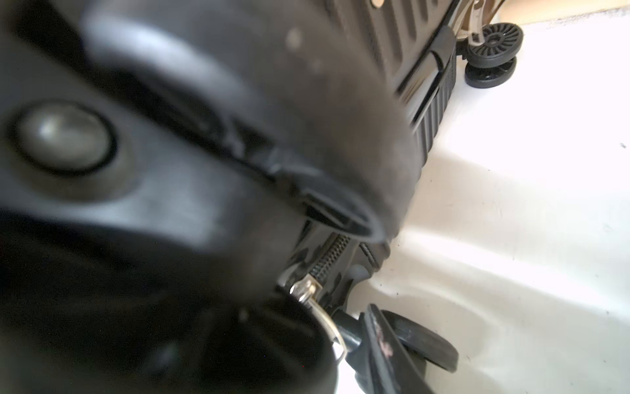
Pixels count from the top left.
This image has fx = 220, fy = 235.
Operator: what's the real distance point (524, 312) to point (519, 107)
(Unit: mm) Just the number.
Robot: 199
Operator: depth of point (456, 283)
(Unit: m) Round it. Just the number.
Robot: 0.17
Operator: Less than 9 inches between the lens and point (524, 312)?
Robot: yes
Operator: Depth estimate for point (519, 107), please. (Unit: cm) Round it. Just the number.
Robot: 23
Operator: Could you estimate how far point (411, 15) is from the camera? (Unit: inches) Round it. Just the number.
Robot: 5
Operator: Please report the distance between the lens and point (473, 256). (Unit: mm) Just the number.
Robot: 176
